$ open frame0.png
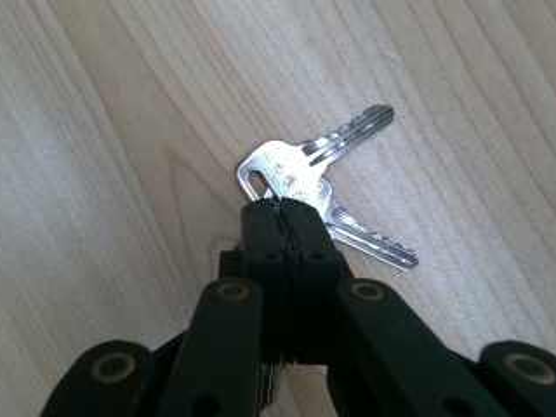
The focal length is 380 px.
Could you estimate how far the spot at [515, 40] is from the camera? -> 12.0 centimetres
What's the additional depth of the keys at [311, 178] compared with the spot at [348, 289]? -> 4.4 centimetres
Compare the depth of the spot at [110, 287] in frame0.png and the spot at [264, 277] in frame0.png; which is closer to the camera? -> the spot at [264, 277] in frame0.png
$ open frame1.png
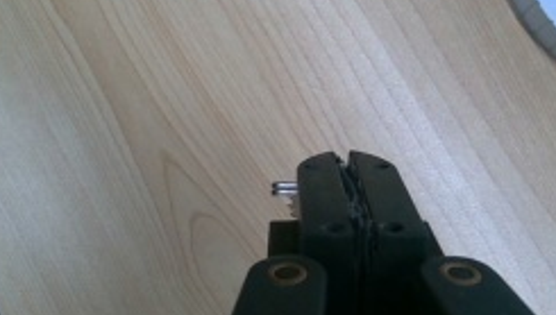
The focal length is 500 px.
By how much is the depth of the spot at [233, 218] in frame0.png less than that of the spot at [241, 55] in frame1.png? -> 10.8 centimetres
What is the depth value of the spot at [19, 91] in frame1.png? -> 23.3 centimetres
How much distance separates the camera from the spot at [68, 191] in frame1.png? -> 22.7 centimetres
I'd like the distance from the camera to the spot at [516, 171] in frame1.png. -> 21.3 centimetres
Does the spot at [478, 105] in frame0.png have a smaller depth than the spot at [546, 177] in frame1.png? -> yes
